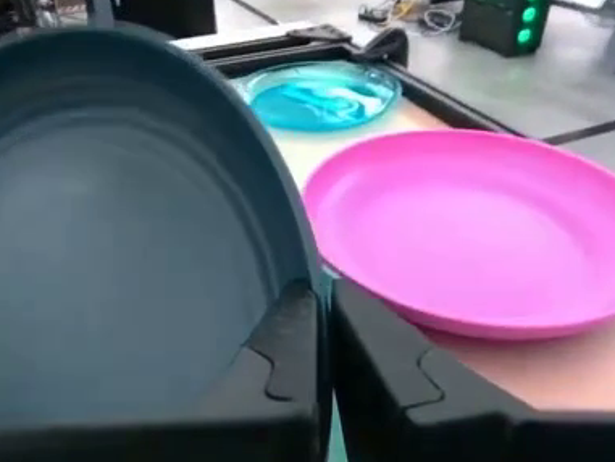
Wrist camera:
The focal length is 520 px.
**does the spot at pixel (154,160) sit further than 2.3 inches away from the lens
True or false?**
True

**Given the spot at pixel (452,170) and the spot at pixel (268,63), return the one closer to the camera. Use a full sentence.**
Weighing the spot at pixel (452,170) against the spot at pixel (268,63) for camera distance, the nearer is the spot at pixel (452,170).

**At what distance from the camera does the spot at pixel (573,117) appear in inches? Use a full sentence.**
The distance from the camera to the spot at pixel (573,117) is 99.5 inches.

